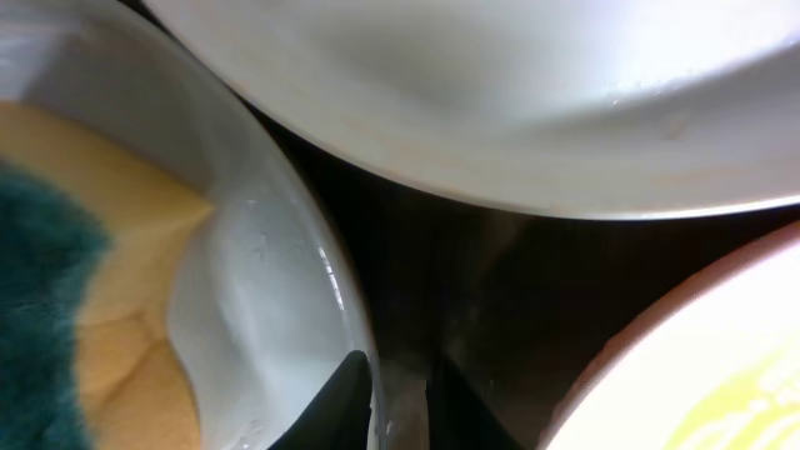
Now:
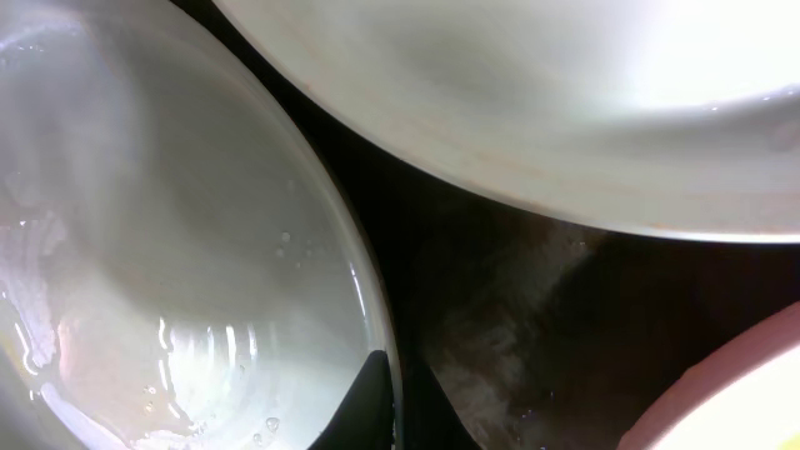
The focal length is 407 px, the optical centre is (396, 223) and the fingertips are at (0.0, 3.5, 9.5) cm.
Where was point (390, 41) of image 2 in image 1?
[335, 42]
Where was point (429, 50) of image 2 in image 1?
[375, 50]
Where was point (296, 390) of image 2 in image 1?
[279, 386]
